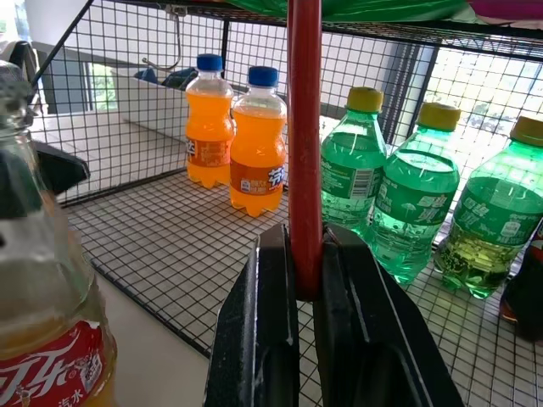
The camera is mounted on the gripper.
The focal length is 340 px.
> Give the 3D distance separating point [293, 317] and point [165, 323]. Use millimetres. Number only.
209
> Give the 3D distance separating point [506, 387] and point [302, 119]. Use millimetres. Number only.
264
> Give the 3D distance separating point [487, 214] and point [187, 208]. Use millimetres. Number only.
297
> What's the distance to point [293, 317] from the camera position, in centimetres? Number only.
6.1
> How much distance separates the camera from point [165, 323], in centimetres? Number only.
24.2
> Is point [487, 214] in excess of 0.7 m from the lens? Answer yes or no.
No.
